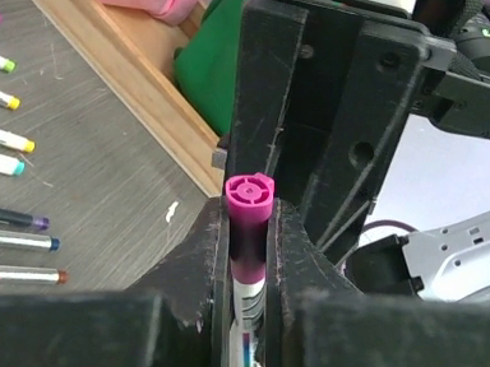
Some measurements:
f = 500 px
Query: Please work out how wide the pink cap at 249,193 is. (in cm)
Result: 1.2 cm
